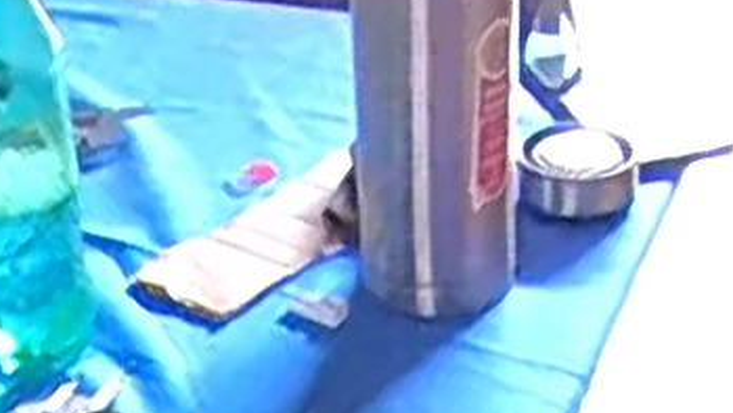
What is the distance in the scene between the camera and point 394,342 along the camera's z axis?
741mm

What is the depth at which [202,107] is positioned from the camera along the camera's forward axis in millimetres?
975

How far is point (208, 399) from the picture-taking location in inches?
27.74

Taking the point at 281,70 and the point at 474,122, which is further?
the point at 281,70

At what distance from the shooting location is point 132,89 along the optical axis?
3.312ft

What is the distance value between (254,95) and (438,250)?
0.284 m

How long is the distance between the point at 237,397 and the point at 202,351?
0.136 feet

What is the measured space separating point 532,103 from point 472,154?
208mm

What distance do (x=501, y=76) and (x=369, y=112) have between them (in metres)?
0.071

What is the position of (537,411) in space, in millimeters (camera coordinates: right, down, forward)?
(78, 94, 686)

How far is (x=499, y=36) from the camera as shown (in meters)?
0.699

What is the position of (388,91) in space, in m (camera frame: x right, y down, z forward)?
(0.011, -0.056, 0.722)

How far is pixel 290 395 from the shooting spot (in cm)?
69.8

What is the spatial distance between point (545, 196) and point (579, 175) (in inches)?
0.85

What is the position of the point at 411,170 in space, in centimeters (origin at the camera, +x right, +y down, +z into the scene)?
(2.2, -1.8, 73.5)

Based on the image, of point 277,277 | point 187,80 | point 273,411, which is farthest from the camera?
point 187,80

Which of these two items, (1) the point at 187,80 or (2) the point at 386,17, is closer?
(2) the point at 386,17

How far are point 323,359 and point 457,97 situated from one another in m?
0.142

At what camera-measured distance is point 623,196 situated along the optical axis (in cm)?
82.7

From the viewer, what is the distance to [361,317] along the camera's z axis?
754mm

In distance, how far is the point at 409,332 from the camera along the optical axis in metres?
0.750

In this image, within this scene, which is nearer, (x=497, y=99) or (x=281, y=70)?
(x=497, y=99)

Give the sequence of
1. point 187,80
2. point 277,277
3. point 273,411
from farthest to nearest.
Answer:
point 187,80 → point 277,277 → point 273,411
